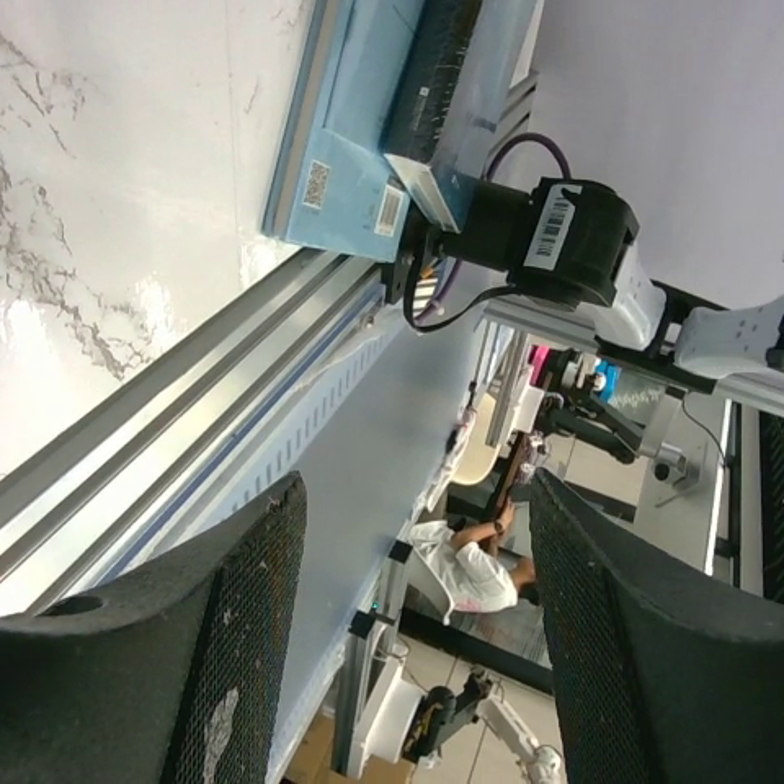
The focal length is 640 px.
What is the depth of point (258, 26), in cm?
22.4
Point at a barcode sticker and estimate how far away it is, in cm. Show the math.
Position in the image: (559, 211)
Edge pixels: (539, 267), (568, 184)
Size in pixels = sqrt((568 - 539)**2 + (267 - 184)**2) = 88 px
Real size ~ 6.0 cm
Depth = focal length * real size / size in pixels = 640 * 6.0 / 88 = 43.6 cm
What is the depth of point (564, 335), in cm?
85.8
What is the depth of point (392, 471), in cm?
68.0
